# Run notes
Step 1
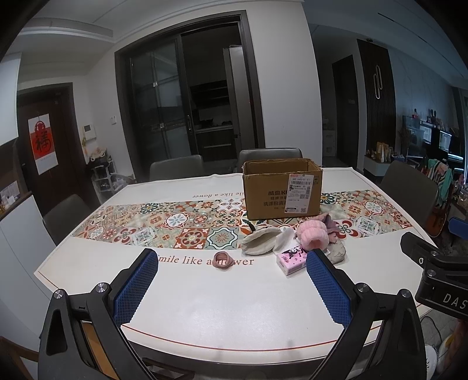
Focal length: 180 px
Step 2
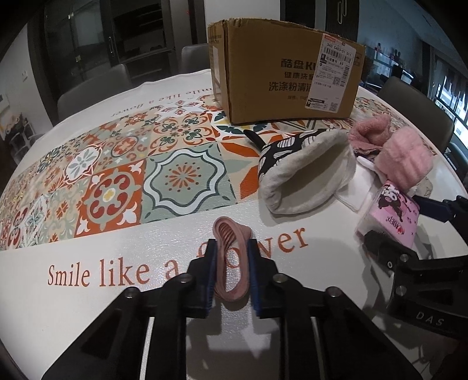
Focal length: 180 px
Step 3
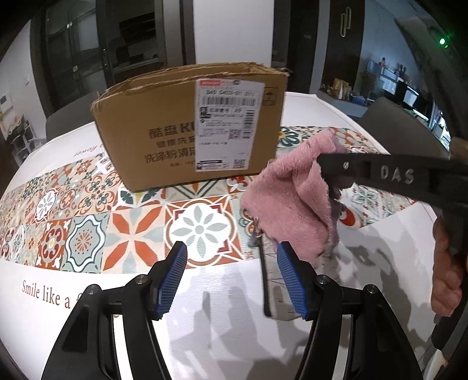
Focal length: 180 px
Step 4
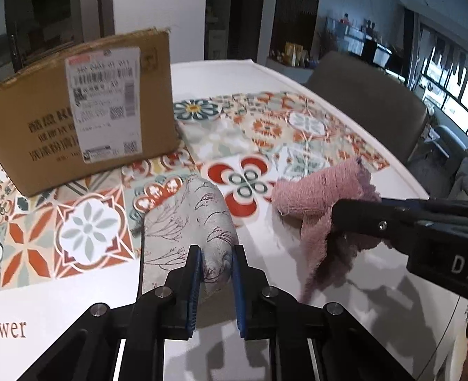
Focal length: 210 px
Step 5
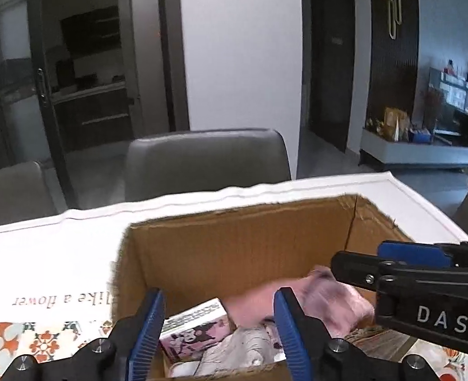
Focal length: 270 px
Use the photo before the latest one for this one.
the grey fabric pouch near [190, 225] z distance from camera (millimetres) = 139
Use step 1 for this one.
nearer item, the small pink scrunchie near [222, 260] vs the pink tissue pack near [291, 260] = pink tissue pack
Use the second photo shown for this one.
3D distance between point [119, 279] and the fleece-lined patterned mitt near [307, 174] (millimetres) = 173
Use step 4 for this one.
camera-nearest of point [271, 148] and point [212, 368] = point [212, 368]
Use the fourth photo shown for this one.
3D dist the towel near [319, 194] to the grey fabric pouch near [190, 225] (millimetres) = 90
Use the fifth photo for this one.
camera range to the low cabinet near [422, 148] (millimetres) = 2085
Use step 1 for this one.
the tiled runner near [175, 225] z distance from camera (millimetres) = 586
